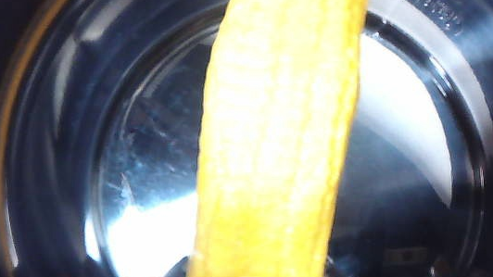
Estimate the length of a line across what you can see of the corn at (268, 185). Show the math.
Physical size ≈ 3.5 cm
Endpoints: (197, 179), (336, 192)
Size in pixels = √((336 - 197)² + (192 - 179)²) = 140 px
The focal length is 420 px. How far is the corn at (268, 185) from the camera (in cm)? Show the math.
Distance from the camera = focal length × physical size / size in pixels = 420 × 3.5 / 140 = 10.5 cm
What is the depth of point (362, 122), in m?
0.166
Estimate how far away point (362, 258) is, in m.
0.171
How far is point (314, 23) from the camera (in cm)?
10.1
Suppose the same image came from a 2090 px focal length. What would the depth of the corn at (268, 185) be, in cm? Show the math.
Distance from the camera = focal length × physical size / size in pixels = 2090 × 3.5 / 140 = 52.2 cm
